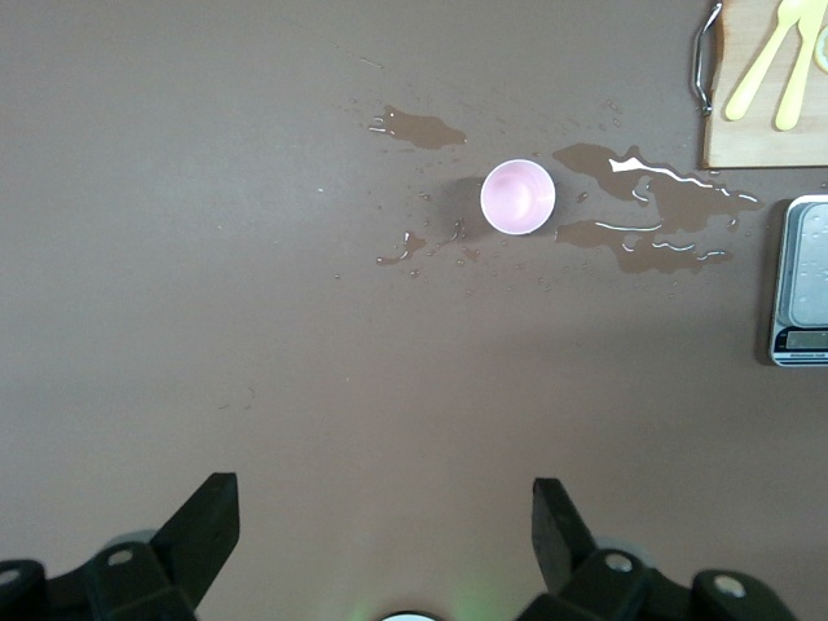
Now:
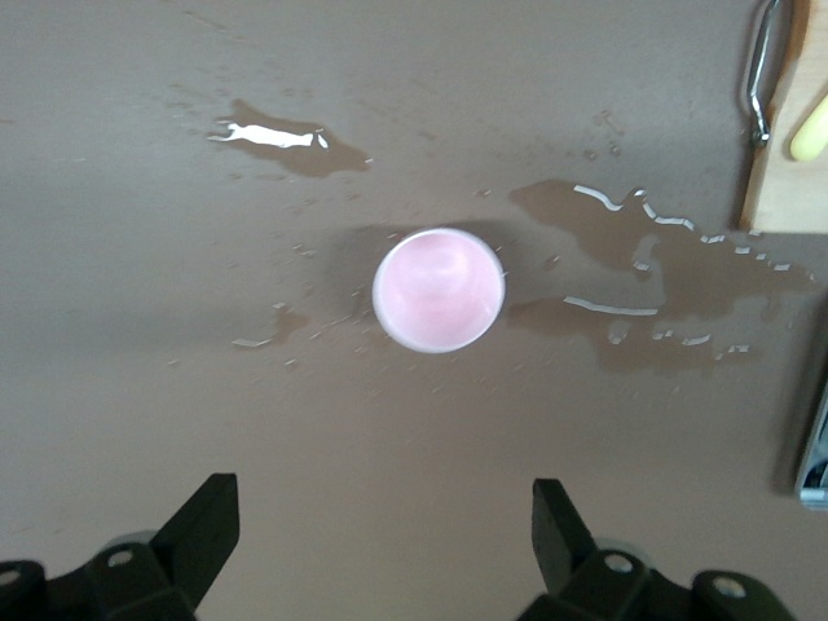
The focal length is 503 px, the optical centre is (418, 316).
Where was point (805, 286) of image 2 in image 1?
[753, 206]
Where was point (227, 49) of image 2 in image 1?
[382, 77]
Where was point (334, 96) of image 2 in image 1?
[444, 100]
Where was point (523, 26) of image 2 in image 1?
[555, 54]
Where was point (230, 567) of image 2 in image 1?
[365, 434]
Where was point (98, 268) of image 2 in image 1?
[295, 213]
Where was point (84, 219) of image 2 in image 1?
[290, 182]
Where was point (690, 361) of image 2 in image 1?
[682, 262]
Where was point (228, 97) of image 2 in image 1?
[382, 104]
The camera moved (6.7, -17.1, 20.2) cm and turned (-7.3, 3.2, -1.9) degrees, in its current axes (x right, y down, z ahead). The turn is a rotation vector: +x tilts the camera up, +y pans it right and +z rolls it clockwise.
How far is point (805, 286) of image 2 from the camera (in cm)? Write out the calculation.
Match in image 1: (753, 206)
Lens distortion: small
With the camera's turn undone = (753, 206) rotated by (7.3, -3.2, 1.9) degrees = (729, 153)
Shift in y = 153 − 286 = -133 px
Pixels from centre = 153 − 316 = -163 px
Depth = (focal length × move down − pixels from centre × move ahead) ÷ shift = (503 × (-17.1) − (-163) × 20.2) ÷ (-133) = (-8601.3 − (-3292.6)) ÷ (-133) = -5308.7 ÷ (-133) = 39.9 cm
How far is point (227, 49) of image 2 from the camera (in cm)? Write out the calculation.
Match in image 1: (382, 77)
Lens distortion: small
With the camera's turn undone = (382, 77) rotated by (7.3, -3.2, 1.9) degrees = (360, -10)
Shift in x = 360 − 227 = 133 px
Pixels from centre = 360 − 418 = -58 px
Depth = (focal length × move right − pixels from centre × move ahead) ÷ shift = (503 × 6.7 − (-58) × 20.2) ÷ 133 = (3370.1 − (-1171.6)) ÷ 133 = 4541.7 ÷ 133 = 34.1 cm
